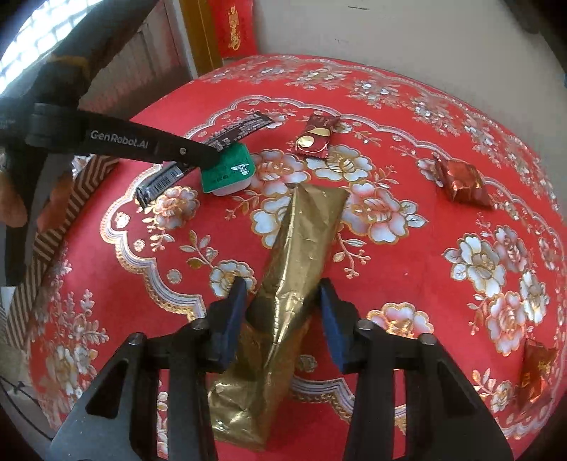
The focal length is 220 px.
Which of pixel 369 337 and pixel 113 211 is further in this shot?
pixel 113 211

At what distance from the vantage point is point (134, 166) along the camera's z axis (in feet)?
0.72

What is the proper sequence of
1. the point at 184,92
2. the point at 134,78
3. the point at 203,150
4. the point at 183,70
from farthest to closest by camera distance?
1. the point at 183,70
2. the point at 134,78
3. the point at 184,92
4. the point at 203,150

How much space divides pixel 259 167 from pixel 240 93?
0.659 feet

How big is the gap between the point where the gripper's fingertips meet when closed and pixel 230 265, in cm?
3.9

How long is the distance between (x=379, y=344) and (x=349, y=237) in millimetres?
91

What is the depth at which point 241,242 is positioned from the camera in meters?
0.15

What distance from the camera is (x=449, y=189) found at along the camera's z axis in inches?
6.04

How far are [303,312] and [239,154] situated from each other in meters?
0.14

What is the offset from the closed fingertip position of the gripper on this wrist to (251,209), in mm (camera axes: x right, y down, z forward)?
(-23, -53, 36)

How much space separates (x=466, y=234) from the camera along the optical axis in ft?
0.45

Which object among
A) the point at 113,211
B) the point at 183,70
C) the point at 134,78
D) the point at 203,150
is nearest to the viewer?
the point at 203,150

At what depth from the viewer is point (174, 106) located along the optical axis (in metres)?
0.31

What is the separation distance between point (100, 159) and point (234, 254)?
24.5 centimetres

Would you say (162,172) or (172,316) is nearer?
(172,316)

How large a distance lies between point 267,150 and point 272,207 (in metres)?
0.07

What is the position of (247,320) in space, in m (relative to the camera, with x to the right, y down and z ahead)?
(-0.017, 0.045, 0.104)

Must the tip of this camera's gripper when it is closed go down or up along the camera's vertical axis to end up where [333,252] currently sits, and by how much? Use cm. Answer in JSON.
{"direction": "up", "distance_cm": 2.3}

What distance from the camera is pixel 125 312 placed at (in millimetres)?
125

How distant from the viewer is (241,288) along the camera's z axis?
10.5 centimetres

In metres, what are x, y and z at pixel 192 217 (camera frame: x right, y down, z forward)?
(-0.071, -0.011, 0.166)

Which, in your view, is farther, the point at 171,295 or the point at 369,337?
the point at 171,295

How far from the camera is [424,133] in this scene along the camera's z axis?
215 millimetres

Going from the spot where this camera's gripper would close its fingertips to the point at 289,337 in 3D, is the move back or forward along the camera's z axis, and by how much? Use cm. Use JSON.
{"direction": "back", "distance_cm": 3.7}

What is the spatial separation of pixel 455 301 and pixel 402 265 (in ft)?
0.17

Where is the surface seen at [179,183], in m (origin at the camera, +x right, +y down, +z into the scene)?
(-0.098, -0.046, 0.190)

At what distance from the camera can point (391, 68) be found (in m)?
0.36
